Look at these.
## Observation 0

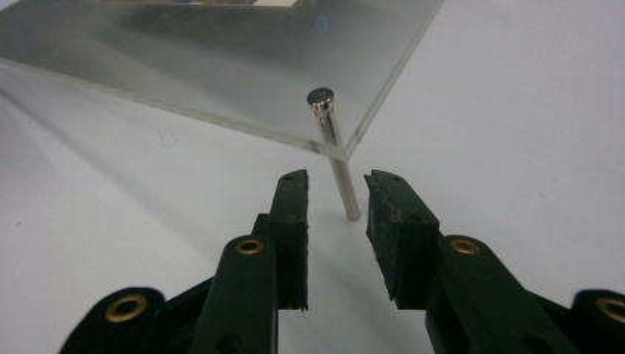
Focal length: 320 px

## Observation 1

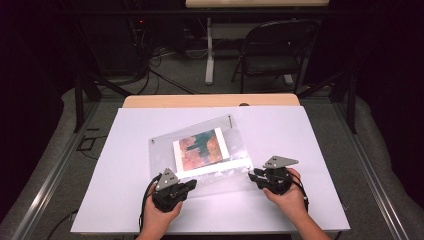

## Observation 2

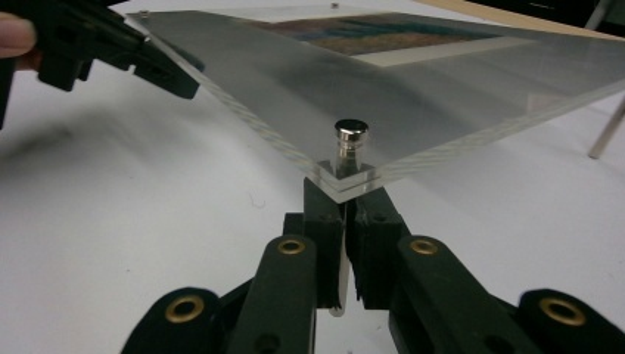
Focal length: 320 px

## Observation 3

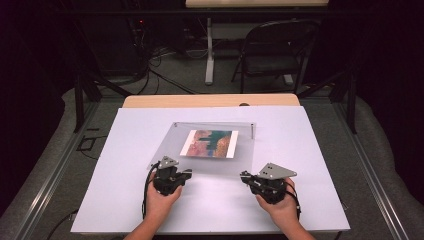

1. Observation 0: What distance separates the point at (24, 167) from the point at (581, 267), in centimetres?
27.2 cm.
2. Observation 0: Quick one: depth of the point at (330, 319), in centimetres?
12.2 cm.
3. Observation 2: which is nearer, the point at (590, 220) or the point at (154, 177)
The point at (590, 220).
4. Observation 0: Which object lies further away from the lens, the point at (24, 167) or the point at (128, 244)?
The point at (24, 167).
